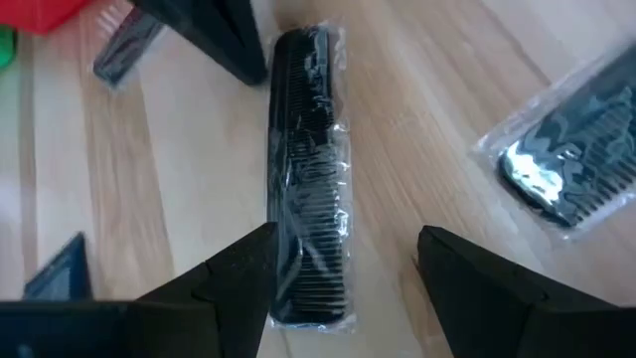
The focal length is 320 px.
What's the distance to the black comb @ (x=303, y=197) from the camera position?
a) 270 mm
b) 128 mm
b) 128 mm
